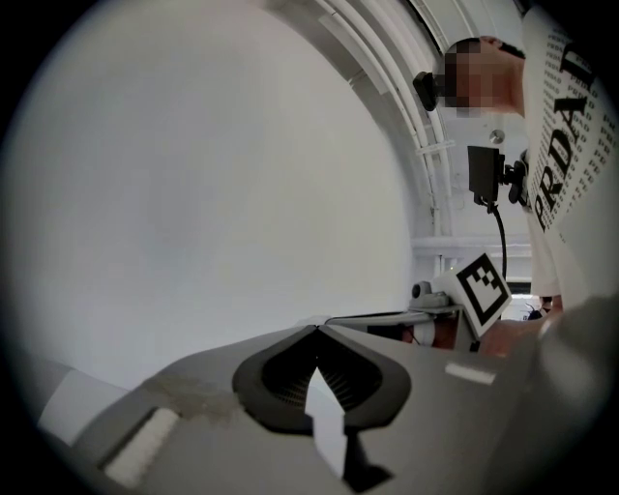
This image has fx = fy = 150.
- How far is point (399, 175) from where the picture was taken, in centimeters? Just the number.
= 144.9
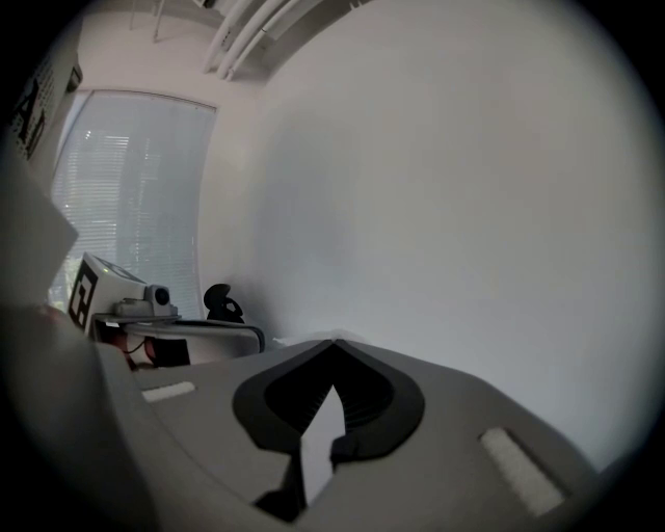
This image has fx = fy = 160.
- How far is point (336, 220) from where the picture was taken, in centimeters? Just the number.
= 47.6
